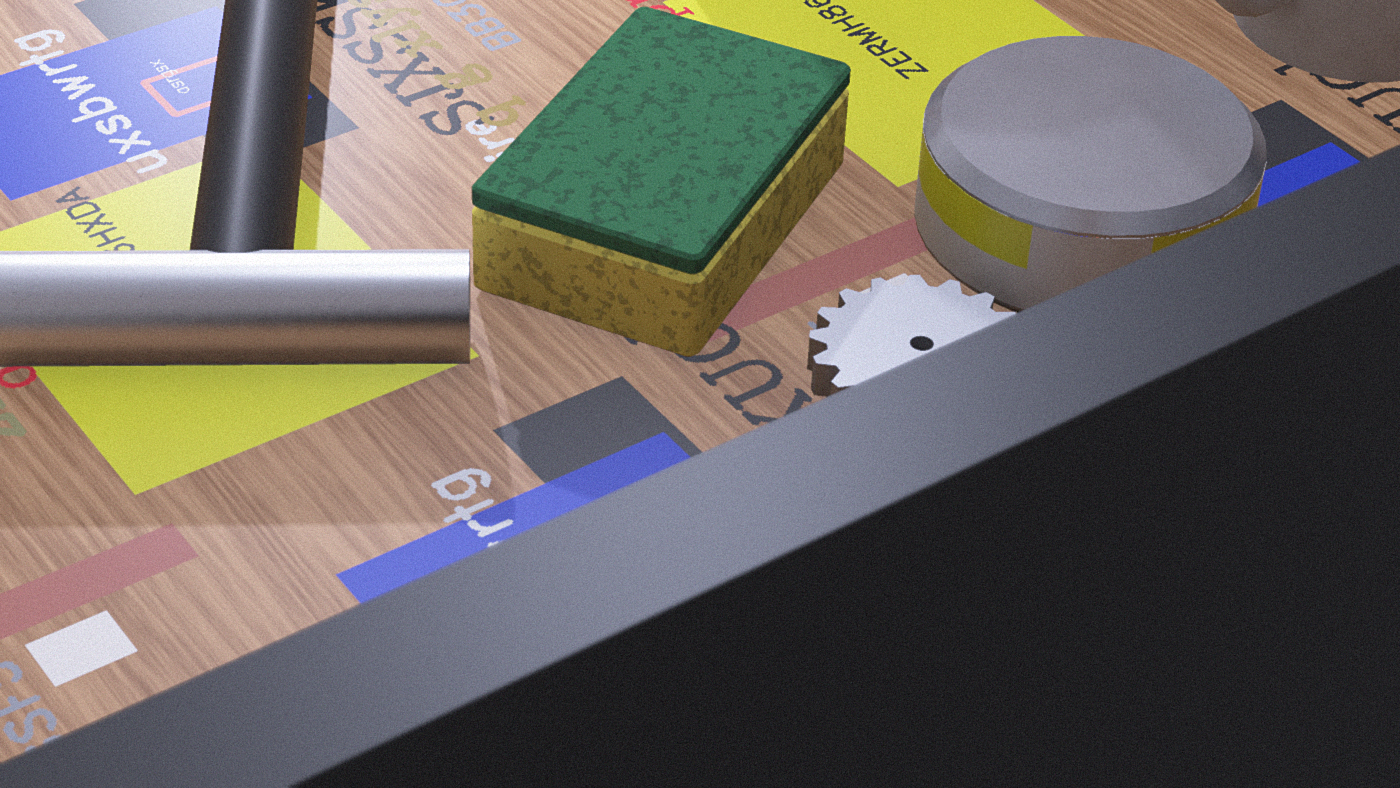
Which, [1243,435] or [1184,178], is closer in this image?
[1243,435]

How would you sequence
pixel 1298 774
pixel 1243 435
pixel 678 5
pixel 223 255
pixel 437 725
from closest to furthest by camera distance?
pixel 437 725 → pixel 1243 435 → pixel 1298 774 → pixel 223 255 → pixel 678 5

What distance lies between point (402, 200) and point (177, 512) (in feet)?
0.41

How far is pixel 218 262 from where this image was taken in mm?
645

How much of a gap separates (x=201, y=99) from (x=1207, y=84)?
0.867 ft

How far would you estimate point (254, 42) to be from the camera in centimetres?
71.9

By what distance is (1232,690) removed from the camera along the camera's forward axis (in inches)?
16.41

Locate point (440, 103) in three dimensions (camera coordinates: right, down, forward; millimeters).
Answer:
(-69, -78, 745)

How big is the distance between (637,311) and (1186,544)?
0.29m

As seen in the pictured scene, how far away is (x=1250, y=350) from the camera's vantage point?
366 mm

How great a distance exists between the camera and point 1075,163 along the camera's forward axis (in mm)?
673

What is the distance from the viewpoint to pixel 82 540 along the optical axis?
2.000ft

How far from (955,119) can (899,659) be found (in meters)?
0.35

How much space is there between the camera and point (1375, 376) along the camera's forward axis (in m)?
0.39

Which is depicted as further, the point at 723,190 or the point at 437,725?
the point at 723,190

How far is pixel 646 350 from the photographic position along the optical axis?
668 millimetres

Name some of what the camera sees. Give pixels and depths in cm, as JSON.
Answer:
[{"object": "sponge", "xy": [660, 179], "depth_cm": 66.8}]

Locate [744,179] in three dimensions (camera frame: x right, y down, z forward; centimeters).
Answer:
(1.1, -5.2, 66.9)
